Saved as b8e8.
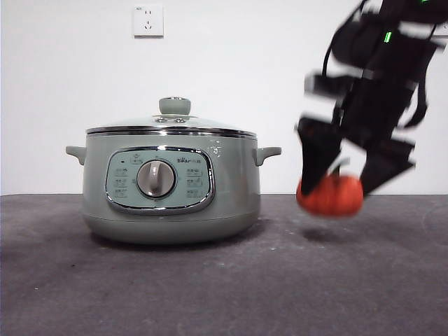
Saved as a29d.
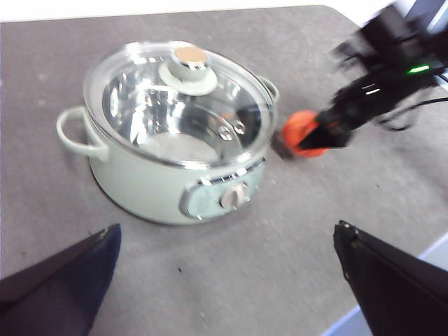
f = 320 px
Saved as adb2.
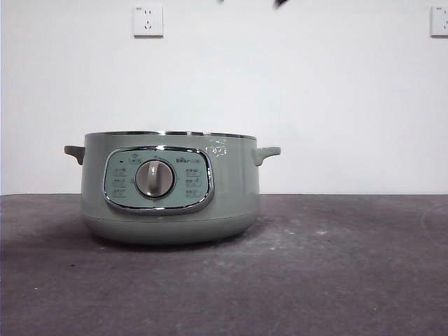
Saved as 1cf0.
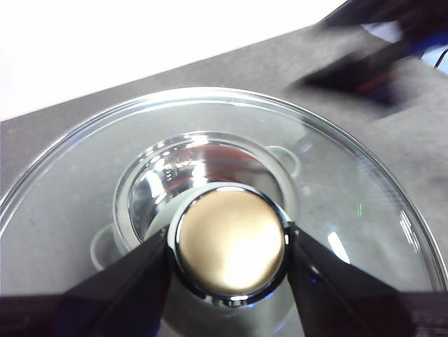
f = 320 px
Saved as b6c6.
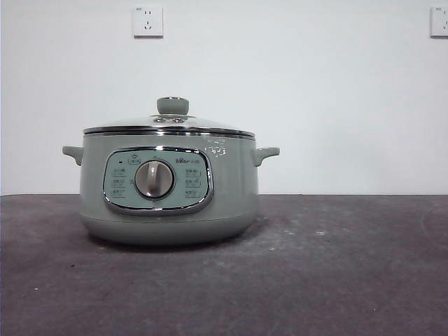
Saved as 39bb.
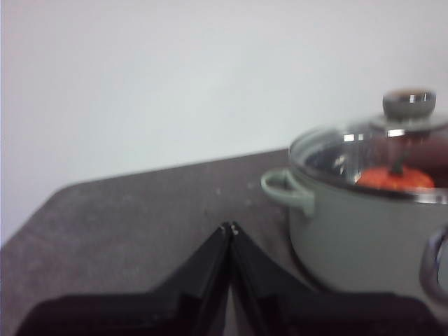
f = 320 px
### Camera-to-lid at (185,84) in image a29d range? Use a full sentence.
The scene depth at the lid at (185,84) in image a29d is 369 mm.

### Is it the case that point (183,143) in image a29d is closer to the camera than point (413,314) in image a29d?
No

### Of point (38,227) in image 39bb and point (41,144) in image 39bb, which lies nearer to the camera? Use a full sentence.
Of point (38,227) in image 39bb and point (41,144) in image 39bb, nearest the camera position is point (38,227) in image 39bb.

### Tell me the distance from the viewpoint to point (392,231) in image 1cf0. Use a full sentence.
Measured from the camera, point (392,231) in image 1cf0 is 564 mm away.

